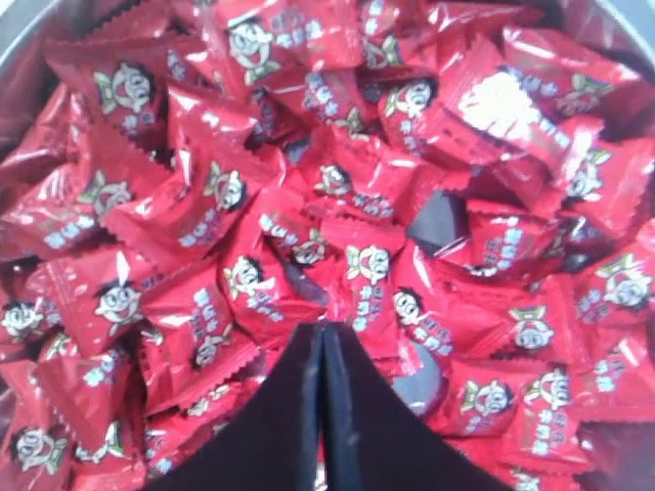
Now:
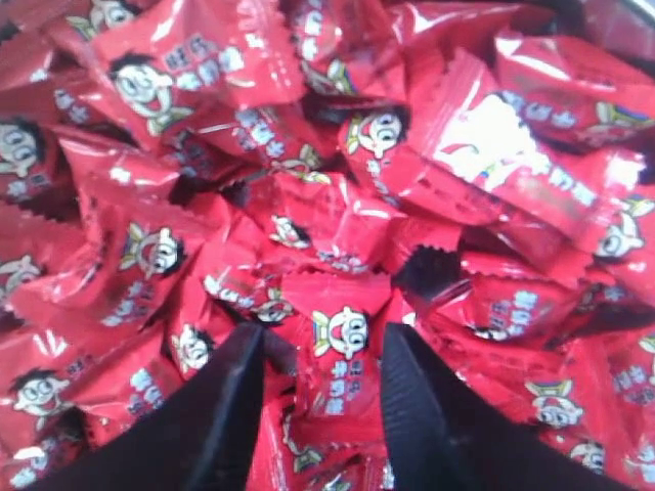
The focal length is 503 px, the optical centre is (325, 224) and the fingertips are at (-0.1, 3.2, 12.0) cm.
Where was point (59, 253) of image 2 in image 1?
[148, 184]
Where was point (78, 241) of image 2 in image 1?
[163, 177]
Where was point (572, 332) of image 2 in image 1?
[545, 274]
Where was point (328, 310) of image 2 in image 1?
[358, 245]
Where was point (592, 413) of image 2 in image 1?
[559, 334]
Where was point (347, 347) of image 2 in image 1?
[372, 275]
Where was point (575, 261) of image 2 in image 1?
[553, 198]
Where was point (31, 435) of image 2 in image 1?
[102, 341]
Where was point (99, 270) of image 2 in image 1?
[187, 193]
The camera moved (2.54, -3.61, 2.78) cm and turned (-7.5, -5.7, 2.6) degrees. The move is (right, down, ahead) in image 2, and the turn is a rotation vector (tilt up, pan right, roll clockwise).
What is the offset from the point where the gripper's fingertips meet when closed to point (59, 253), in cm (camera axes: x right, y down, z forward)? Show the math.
In image 1: (148, 184)
Lens distortion: small
Without the rotation = (148, 184) rotated by (7.5, 5.7, -2.6) degrees = (197, 126)
Parallax in x = 197 - 59 = 138 px
Pixels from centre = 197 - 325 = -128 px
Depth = (focal length × move right - pixels from centre × move ahead) / parallax = (503 × 2.54 - (-128) × 2.78) / 138 = (1277.62 - (-355.84)) / 138 = 1633.46 / 138 = 11.8 cm
Right of the camera = (x - centre x) × depth / focal length = (59 - 325) × 11.8 / 503 = -6.2 cm
Down from the camera = (y - centre y) × depth / focal length = (253 - 224) × 11.8 / 503 = 0.7 cm
Offset = (right, down, depth) - fingertips = (-6.2, 0.7, 11.8) - (-0.1, 3.2, 12.0) = (-6.1, -2.5, -0.2) cm
If I closed now, would that point be between the fingertips? no
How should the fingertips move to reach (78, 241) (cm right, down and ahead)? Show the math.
In image 1: (163, 177)
Lens distortion: small
Without the rotation = (163, 177) rotated by (7.5, 5.7, -2.6) degrees = (211, 118)
Parallax in x = 211 - 78 = 133 px
Pixels from centre = 211 - 325 = -114 px
Depth = (focal length × move right - pixels from centre × move ahead) / parallax = (503 × 2.54 - (-114) × 2.78) / 133 = (1277.62 - (-316.92)) / 133 = 1594.54 / 133 = 12.0 cm
Right of the camera = (x - centre x) × depth / focal length = (78 - 325) × 12.0 / 503 = -5.9 cm
Down from the camera = (y - centre y) × depth / focal length = (241 - 224) × 12.0 / 503 = 0.4 cm
Offset = (right, down, depth) - fingertips = (-5.9, 0.4, 12.0) - (-0.1, 3.2, 12.0) = (-5.8, -2.8, 0.0) cm
If I closed now, would that point be between the fingertips? no
